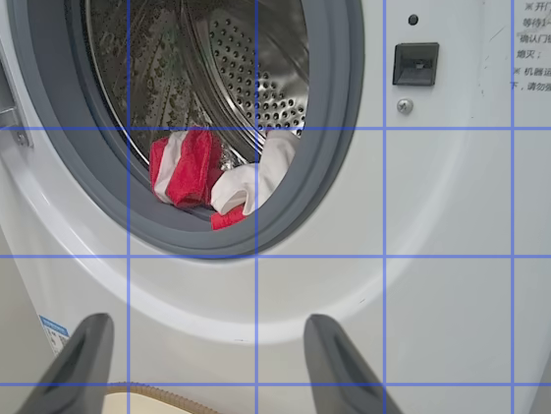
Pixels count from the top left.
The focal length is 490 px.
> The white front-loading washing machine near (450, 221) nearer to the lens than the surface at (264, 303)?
Yes
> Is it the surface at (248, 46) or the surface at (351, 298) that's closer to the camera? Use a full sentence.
In this photo, of the surface at (248, 46) and the surface at (351, 298), the one closer to the camera is the surface at (351, 298).
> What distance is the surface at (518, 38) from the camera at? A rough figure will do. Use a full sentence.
From the viewpoint of this photo, the surface at (518, 38) is 233 mm away.
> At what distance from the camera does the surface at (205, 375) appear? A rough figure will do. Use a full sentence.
The surface at (205, 375) lies at roughly 453 mm from the camera.
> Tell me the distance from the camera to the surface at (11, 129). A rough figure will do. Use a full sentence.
The distance between the lens and the surface at (11, 129) is 476 mm.
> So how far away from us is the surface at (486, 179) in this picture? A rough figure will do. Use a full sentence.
From where the picture was taken, the surface at (486, 179) is about 261 mm away.
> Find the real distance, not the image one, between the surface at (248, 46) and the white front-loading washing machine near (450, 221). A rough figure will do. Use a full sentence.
The white front-loading washing machine near (450, 221) lies at a distance from the surface at (248, 46) of about 486 mm.
